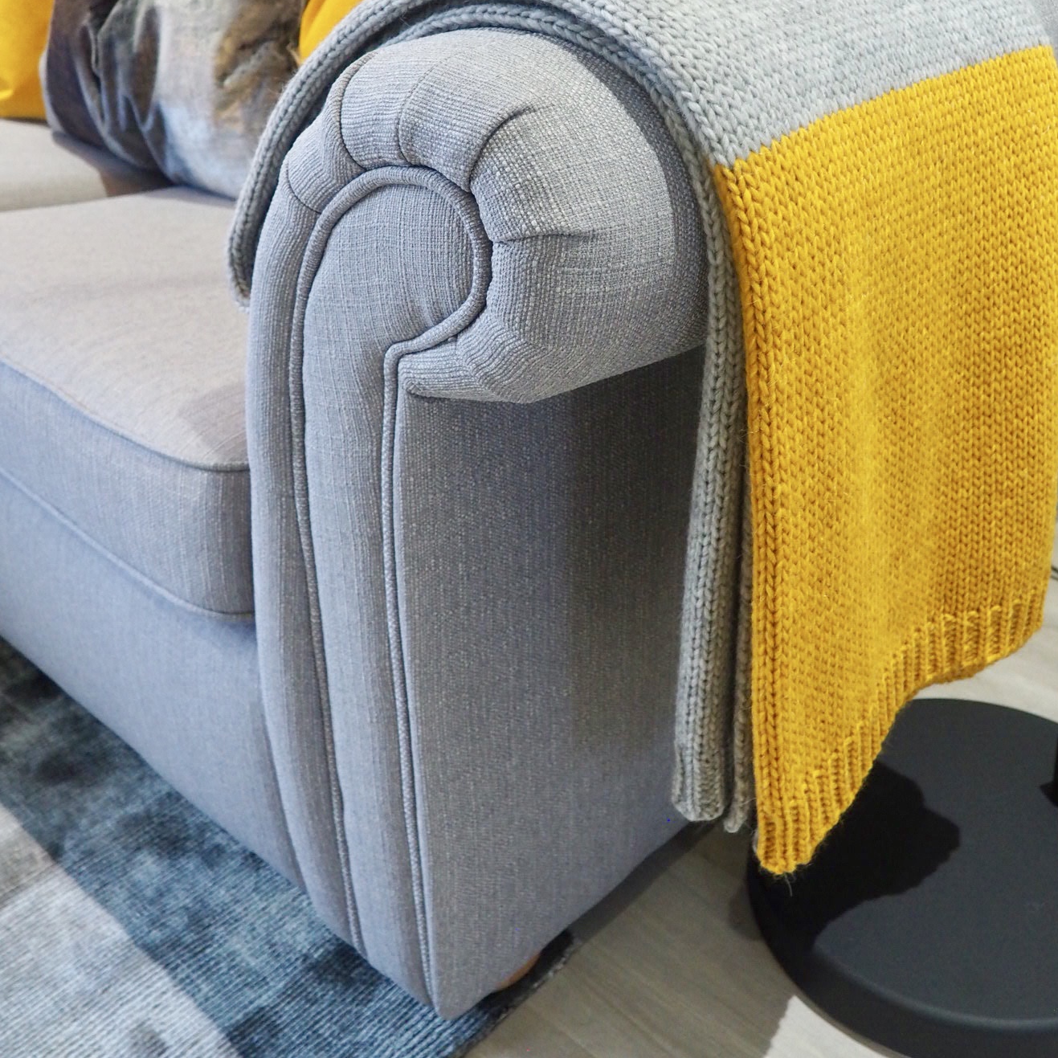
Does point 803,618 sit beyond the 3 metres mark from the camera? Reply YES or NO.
NO

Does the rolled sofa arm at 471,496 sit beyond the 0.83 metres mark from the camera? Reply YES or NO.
YES

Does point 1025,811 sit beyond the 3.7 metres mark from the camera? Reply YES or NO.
NO

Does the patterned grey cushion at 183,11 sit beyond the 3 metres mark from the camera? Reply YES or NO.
NO

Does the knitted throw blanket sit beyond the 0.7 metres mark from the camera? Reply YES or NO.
YES

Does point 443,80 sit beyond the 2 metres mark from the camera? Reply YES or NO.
NO

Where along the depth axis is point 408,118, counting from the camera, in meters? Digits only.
1.20

